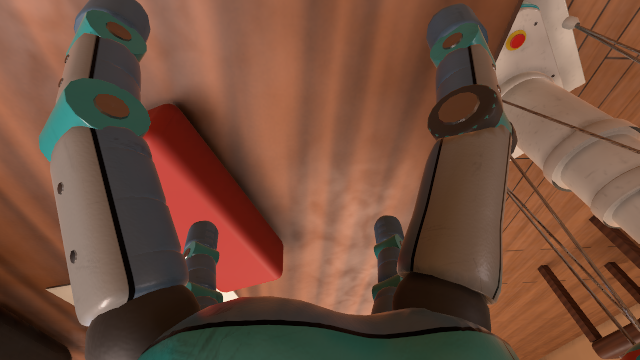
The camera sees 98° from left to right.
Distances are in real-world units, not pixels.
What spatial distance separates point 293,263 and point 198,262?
215 millimetres

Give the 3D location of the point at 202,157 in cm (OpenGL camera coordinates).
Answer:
(-8.2, 1.6, -19.4)

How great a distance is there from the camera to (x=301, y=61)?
176mm

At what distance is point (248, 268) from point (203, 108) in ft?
0.465

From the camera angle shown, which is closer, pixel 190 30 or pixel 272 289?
pixel 190 30

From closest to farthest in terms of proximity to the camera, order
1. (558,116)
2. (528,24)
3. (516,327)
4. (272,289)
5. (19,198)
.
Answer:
(19,198) → (272,289) → (558,116) → (528,24) → (516,327)

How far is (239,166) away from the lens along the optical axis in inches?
9.00

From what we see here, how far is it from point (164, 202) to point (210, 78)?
0.147 m

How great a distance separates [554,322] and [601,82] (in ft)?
9.137

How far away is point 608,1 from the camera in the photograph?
861 millimetres

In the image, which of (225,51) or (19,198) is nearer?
(225,51)

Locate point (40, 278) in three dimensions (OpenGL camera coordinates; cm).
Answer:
(-31.5, -11.1, -31.3)

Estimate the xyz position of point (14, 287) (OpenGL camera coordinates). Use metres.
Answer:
(-0.353, -0.124, -0.321)

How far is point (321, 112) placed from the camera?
0.201 m

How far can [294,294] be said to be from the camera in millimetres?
382

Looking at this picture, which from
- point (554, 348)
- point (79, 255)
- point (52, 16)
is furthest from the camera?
point (554, 348)

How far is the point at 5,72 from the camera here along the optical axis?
0.168m

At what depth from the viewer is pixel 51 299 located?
1.131ft

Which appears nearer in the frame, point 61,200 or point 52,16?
point 61,200

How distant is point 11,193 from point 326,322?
322mm

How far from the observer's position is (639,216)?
46.7 centimetres

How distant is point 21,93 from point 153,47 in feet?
0.312

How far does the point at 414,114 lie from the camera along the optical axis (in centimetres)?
20.8
